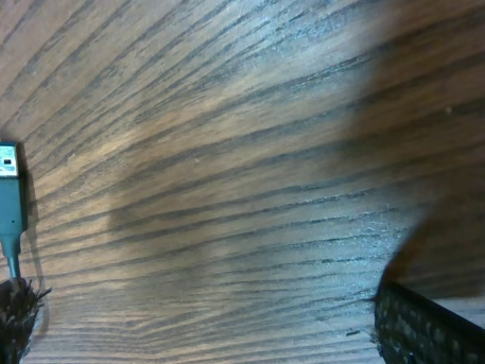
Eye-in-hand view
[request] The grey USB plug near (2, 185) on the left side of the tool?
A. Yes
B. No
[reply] A.
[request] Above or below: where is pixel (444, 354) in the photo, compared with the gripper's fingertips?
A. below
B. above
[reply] A.
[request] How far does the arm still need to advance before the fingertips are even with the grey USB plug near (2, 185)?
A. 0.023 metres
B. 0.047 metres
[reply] B.
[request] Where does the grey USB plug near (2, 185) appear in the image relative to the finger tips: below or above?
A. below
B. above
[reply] B.
